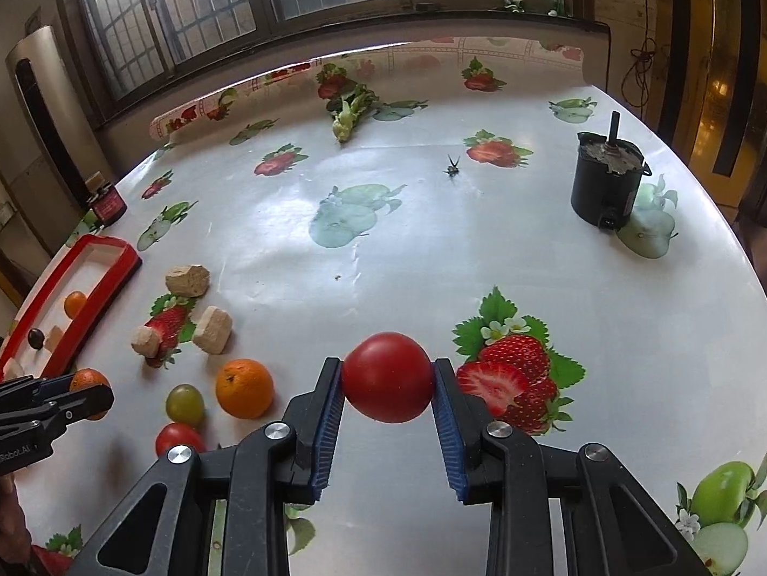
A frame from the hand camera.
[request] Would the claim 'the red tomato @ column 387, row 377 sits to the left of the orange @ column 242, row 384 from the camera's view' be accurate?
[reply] no
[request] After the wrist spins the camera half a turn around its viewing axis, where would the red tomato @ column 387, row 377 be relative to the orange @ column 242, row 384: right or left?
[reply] left
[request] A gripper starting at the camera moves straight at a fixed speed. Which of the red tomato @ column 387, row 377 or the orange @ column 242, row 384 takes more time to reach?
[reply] the orange
